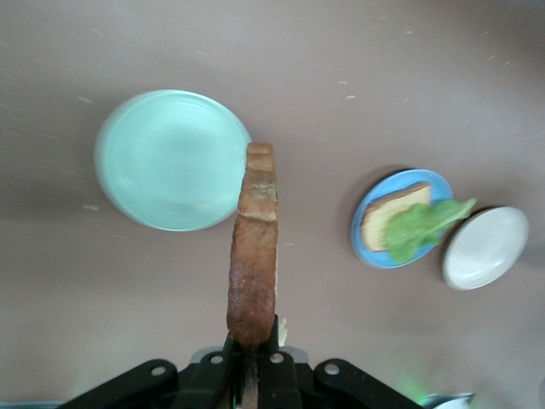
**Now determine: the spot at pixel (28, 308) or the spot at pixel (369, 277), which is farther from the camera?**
the spot at pixel (369, 277)

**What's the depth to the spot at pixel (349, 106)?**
about 509 millimeters

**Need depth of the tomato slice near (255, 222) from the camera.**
There isn't a tomato slice in this view.

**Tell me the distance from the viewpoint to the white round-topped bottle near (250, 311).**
I can't tell, because I don't see any white round-topped bottle.

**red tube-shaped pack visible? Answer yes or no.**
no

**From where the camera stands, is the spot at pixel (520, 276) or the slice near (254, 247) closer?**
the slice near (254, 247)

